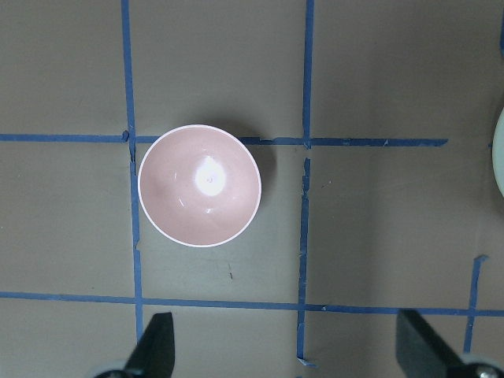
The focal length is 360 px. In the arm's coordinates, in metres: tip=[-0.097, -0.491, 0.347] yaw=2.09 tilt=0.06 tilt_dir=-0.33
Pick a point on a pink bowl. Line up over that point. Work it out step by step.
Pink bowl: pixel (200, 185)
Where the gripper would land: (274, 194)
Error right in the image ≈ -0.102 m
Error up in the image ≈ 0.015 m
Image right, in the arm's axes = (cos(yaw), sin(yaw)) = (cos(2.09), sin(2.09)) = (-0.496, 0.868)
Image up, in the arm's axes = (-sin(yaw), cos(yaw)) = (-0.868, -0.496)
Move = error right × image right + error up × image up = -0.102 × (-0.496, 0.868) + 0.015 × (-0.868, -0.496) = (0.038, -0.096) m
Target = tip + move = (-0.097, -0.491) + (0.038, -0.096) = (-0.059, -0.587) m
Length of the move = √(0.038² + (-0.096)²) = 0.103 m
Lined up before the move (within 0.02 m)? 0.103 ≥ 0.02, so no
